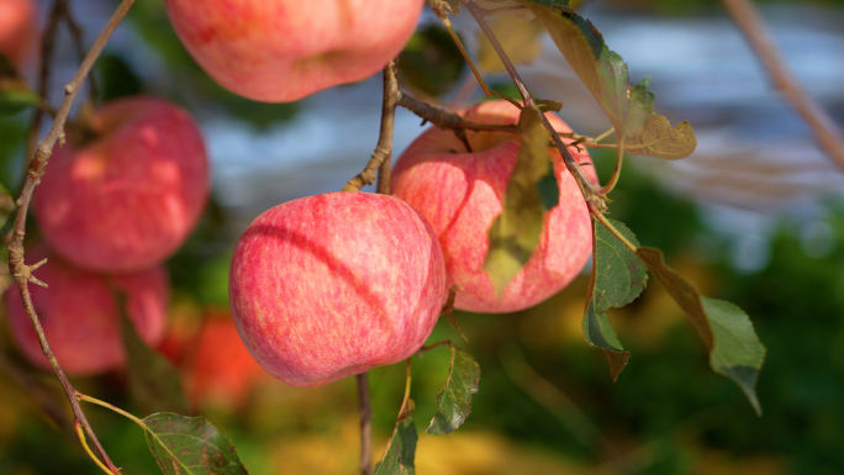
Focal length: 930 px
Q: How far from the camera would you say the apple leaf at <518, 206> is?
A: The apple leaf at <518, 206> appears at a camera distance of 13.0 inches.
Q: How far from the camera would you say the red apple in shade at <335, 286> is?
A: The red apple in shade at <335, 286> appears at a camera distance of 15.1 inches.
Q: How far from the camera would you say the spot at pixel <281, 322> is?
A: The spot at pixel <281, 322> appears at a camera distance of 15.1 inches.
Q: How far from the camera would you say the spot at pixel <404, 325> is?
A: The spot at pixel <404, 325> appears at a camera distance of 15.5 inches.
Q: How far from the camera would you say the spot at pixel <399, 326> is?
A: The spot at pixel <399, 326> appears at a camera distance of 15.4 inches.
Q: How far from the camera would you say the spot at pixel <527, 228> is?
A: The spot at pixel <527, 228> appears at a camera distance of 12.9 inches.
